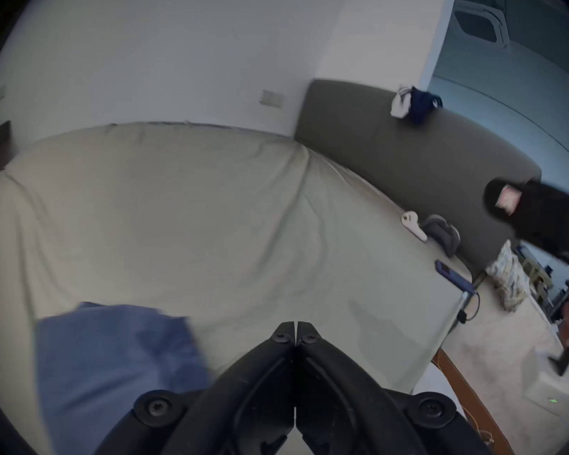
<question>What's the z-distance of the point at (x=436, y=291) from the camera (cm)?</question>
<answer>39.0 cm</answer>
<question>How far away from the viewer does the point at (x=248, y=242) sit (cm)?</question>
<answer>36.3 cm</answer>
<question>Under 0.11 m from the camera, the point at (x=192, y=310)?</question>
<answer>no</answer>
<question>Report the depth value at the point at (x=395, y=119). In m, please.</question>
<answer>0.746 m</answer>
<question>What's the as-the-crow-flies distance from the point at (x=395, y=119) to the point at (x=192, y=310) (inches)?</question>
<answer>40.2 in</answer>
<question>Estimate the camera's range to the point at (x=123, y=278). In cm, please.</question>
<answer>22.2 cm</answer>
